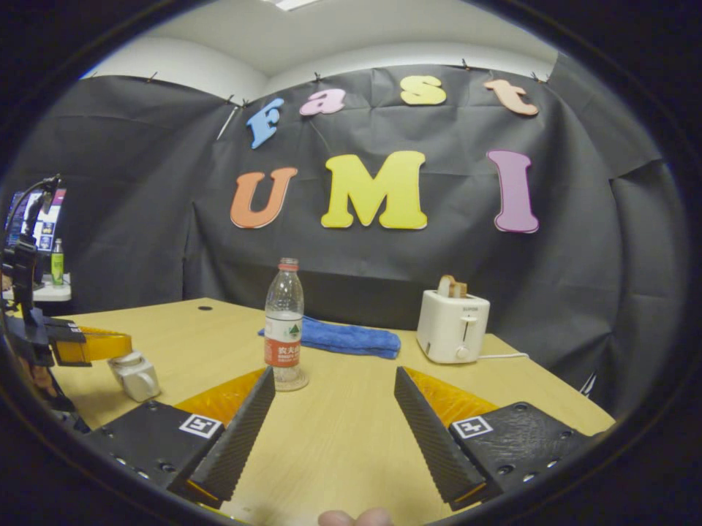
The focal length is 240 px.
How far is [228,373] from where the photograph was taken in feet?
1.079

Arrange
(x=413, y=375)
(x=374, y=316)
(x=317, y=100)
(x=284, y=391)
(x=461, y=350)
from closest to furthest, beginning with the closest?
(x=413, y=375)
(x=284, y=391)
(x=461, y=350)
(x=374, y=316)
(x=317, y=100)

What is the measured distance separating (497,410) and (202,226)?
130.9cm

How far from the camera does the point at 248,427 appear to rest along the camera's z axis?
0.240 feet

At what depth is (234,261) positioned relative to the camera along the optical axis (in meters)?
0.922

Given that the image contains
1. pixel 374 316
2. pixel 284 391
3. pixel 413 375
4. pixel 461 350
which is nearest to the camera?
pixel 413 375

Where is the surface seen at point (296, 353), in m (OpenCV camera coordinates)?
(-0.085, 0.164, 0.337)

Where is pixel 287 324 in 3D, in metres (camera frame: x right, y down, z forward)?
(-0.092, 0.103, 0.323)

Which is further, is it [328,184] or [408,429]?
[328,184]

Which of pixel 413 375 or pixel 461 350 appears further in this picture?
pixel 461 350

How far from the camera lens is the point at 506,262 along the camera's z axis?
58.5cm

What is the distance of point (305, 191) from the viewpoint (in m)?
0.850

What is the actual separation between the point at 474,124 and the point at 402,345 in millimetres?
929

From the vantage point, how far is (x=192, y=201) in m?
1.077

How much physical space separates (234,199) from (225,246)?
0.269 m

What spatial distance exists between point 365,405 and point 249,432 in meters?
0.285

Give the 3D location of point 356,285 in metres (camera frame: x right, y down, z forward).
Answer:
(0.018, 0.081, 0.745)

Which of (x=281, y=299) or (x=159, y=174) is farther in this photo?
(x=159, y=174)

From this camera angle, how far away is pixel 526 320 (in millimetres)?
549

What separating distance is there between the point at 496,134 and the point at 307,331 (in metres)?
1.011

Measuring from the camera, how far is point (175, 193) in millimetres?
961

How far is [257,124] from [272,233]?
2.762ft

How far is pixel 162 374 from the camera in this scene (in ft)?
0.836
